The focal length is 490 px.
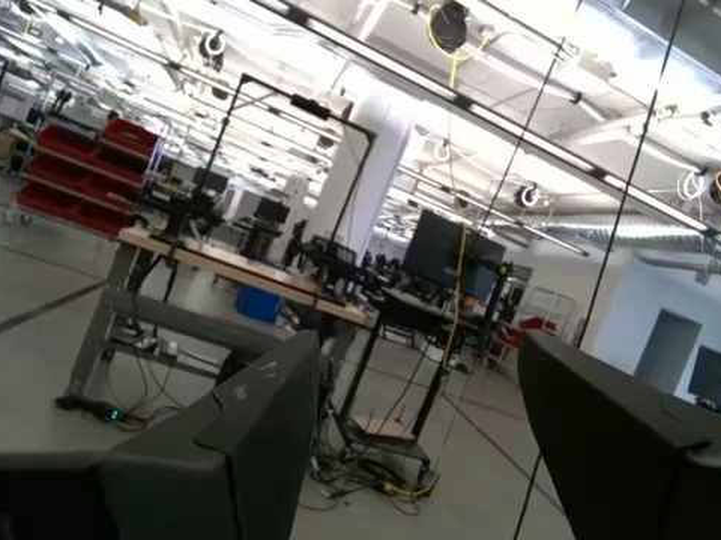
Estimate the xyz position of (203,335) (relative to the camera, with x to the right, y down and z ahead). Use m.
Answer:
(-0.716, 0.299, 2.239)

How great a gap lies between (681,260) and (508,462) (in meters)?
2.824

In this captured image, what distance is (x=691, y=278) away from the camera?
463.8 cm

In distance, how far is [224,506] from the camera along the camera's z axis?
0.057m

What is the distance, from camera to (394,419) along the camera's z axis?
3338 mm

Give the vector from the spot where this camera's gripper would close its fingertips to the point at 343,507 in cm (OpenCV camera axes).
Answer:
(-9.0, 105.8, 207.8)

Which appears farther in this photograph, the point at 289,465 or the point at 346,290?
the point at 346,290

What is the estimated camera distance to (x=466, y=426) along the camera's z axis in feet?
13.562

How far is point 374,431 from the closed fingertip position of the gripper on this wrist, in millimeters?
2976

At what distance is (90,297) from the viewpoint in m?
3.723

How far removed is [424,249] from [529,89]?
232.3cm

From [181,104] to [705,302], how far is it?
18.427 feet

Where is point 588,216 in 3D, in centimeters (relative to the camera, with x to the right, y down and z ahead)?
(233.8, -54.7, 492.5)

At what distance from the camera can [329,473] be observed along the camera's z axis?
2476 millimetres

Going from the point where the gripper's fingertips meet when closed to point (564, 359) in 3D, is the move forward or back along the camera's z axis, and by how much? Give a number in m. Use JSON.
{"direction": "back", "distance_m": 0.023}

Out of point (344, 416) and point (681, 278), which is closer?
point (344, 416)

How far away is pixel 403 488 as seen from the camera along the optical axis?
259.4cm

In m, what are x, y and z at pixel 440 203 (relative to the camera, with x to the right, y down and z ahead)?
(0.854, -0.707, 5.152)

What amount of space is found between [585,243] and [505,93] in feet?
5.908

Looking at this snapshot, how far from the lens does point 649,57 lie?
2.859 meters

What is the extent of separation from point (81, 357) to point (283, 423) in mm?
2515

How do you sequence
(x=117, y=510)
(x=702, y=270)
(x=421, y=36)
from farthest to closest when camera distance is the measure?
1. (x=702, y=270)
2. (x=421, y=36)
3. (x=117, y=510)

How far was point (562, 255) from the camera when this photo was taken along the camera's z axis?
5.079 meters

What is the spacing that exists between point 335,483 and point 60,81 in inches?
206.05

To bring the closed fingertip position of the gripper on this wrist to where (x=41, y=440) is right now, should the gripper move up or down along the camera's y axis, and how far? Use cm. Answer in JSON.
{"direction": "down", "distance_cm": 63.0}

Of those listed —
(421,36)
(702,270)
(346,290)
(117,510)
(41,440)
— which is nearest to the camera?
(117,510)

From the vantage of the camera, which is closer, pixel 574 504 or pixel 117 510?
pixel 117 510
